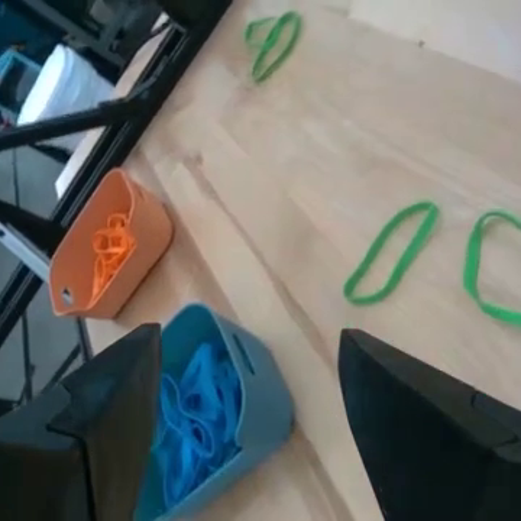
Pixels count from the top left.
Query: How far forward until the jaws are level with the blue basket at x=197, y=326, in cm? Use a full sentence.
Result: Only counting the approach direction, the blue basket at x=197, y=326 is forward of the fingertip plane by 19.6 centimeters.
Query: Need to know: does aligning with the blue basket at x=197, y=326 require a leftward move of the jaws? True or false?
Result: true
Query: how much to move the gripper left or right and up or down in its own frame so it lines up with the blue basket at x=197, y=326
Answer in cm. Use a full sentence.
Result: Aligning the claw with the blue basket at x=197, y=326 in gripper coordinates takes 1.9 centimeters to the left and 10.1 centimeters down.
